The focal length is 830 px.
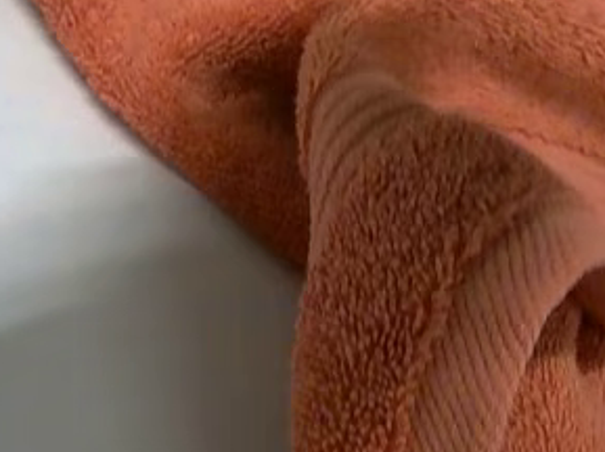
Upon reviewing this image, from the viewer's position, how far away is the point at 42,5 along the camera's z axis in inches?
9.58

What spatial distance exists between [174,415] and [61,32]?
0.121 m

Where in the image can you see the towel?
(509, 383)

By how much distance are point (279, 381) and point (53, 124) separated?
0.088 meters

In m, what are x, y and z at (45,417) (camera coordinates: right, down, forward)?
(-0.050, 0.038, 0.163)

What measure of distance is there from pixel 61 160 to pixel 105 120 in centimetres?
2.2

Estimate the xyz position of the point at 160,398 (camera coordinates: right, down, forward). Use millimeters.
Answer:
(-31, 37, 179)

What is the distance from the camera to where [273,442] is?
186 millimetres

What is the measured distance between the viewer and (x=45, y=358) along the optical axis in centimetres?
17.1

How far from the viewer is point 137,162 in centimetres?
22.2

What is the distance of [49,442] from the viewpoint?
16.0 cm

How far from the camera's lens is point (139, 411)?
0.572 feet

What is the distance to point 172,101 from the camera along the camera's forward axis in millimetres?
232

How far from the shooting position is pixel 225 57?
241mm

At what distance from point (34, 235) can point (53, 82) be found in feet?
0.174
